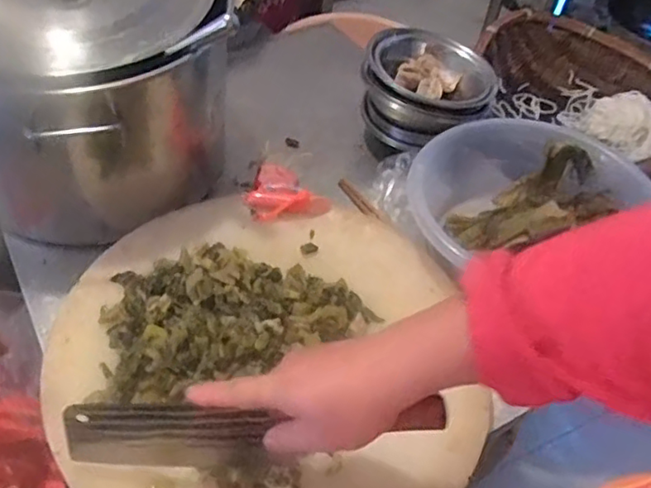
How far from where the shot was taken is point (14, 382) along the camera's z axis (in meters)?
0.791

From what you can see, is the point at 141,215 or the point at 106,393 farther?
the point at 141,215

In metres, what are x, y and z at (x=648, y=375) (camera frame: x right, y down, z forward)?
(0.174, 0.071, 0.338)

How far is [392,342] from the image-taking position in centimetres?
37.3

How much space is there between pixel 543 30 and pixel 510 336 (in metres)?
0.946

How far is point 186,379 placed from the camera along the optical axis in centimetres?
51.9

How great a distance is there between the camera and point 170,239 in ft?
2.141

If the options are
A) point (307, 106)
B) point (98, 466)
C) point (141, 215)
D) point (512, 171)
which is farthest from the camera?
point (307, 106)

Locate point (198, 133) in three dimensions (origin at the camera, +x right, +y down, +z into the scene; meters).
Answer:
(-0.158, -0.138, 0.740)

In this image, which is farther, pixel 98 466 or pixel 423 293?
pixel 423 293

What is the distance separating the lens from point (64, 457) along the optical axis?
1.550 feet

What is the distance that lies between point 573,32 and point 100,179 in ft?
2.969

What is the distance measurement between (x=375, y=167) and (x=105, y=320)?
415 millimetres

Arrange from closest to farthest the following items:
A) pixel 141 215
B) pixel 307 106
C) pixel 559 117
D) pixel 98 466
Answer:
pixel 98 466 → pixel 141 215 → pixel 307 106 → pixel 559 117

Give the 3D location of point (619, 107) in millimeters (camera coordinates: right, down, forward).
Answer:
(498, -233, 1065)

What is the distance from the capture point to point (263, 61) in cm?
90.9

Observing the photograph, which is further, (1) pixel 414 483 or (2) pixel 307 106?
(2) pixel 307 106

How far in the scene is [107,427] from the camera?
0.446m

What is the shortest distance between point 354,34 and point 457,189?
0.829m

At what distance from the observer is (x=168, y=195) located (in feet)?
2.340

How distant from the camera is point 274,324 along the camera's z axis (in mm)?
537

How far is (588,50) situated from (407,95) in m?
0.590

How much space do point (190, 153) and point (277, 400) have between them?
1.408 feet
